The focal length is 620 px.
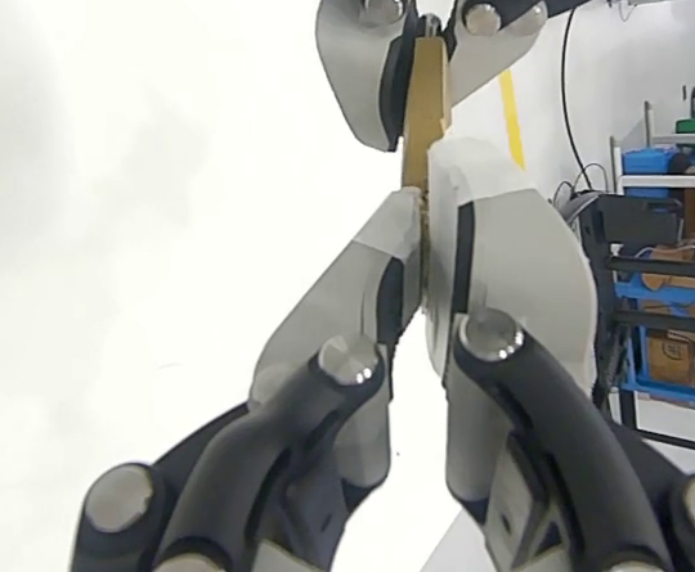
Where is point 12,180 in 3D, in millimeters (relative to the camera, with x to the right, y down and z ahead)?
(-161, -51, 296)

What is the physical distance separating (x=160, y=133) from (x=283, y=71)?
107 mm

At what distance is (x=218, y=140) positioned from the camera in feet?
1.246

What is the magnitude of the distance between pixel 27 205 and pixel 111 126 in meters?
0.060

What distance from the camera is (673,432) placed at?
10.010ft

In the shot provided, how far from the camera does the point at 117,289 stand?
1.146 feet

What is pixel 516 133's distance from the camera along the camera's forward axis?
2201 millimetres

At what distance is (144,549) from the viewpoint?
0.248 ft

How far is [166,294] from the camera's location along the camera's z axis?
374mm

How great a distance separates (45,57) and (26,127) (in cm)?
3.7

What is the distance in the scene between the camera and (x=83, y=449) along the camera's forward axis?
0.351 m

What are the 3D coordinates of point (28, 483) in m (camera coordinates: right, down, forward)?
(-0.161, 0.100, 0.332)

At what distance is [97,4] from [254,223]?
16.5 cm

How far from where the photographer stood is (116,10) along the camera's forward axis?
315 millimetres

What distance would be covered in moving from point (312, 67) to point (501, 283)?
36.5cm

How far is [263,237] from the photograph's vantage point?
0.422m

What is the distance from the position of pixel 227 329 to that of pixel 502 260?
0.325 m

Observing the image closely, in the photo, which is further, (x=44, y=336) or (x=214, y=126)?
(x=214, y=126)

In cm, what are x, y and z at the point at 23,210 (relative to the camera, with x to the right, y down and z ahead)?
(-15.8, -3.7, 30.3)
